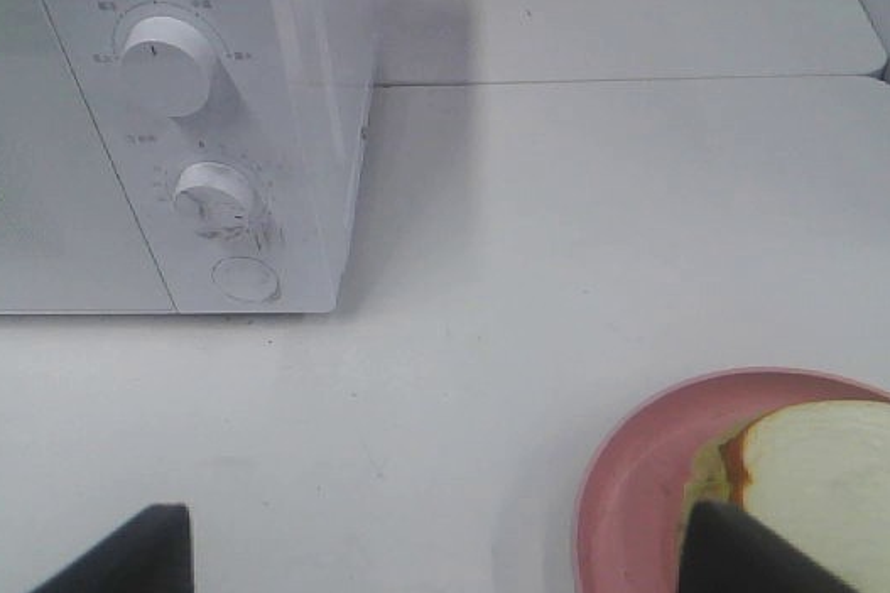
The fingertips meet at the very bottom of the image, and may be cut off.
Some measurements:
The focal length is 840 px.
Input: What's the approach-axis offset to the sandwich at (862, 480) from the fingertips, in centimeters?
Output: 21.3 centimeters
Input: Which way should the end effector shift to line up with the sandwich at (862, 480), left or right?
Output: Right
